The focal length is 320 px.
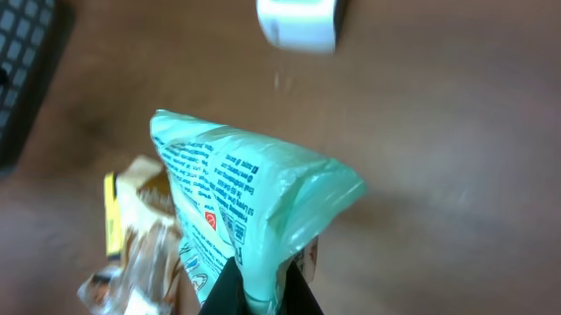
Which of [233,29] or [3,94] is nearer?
[233,29]

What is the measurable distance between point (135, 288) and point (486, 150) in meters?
0.410

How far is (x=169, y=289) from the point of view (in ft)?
1.236

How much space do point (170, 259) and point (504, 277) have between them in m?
0.344

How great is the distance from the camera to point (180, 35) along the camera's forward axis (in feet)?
1.522

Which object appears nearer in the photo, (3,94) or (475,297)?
(475,297)

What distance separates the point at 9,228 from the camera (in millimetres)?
517

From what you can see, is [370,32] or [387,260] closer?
[387,260]

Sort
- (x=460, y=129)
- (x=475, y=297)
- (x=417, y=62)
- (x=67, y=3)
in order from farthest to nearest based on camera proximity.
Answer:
(x=67, y=3) → (x=417, y=62) → (x=460, y=129) → (x=475, y=297)

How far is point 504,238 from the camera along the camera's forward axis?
29.5 cm

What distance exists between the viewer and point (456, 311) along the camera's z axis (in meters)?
0.297

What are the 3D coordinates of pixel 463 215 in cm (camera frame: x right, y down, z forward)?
(17.3, 5.5, 30.9)

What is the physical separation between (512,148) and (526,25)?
0.405 feet

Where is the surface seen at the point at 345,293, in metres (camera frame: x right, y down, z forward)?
(0.066, 0.140, 0.330)

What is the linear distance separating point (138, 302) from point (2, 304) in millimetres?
312

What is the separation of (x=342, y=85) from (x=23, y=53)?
493mm

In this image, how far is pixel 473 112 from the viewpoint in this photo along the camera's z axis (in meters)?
0.321

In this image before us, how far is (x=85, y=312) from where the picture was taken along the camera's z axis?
1.424 feet

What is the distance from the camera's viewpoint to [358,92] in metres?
0.362

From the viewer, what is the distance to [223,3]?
44.8cm

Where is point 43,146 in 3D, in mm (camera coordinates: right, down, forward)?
(-403, -19, 523)

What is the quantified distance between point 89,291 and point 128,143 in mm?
204

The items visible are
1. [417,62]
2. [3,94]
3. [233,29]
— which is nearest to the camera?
[417,62]
